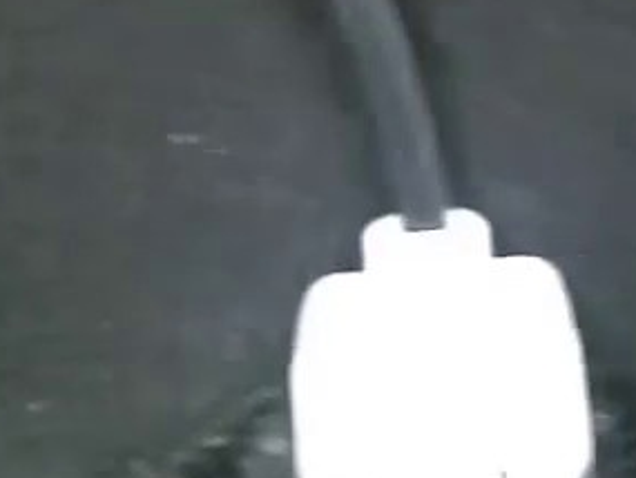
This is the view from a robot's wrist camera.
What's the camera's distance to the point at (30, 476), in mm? 126 mm
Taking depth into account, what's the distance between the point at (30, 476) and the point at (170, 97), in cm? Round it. 5 cm
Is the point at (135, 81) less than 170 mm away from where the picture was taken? Yes
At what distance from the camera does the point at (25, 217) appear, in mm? 112 mm
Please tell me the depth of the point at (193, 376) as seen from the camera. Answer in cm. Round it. 12 cm
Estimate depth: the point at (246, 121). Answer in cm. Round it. 11 cm
